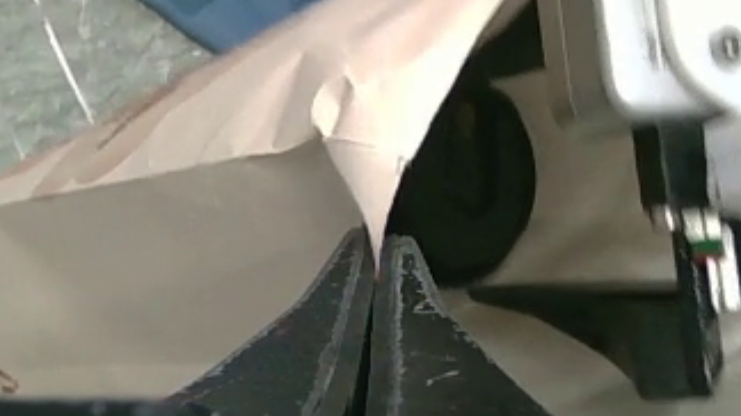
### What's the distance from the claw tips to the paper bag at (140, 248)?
6.1 cm in a straight line.

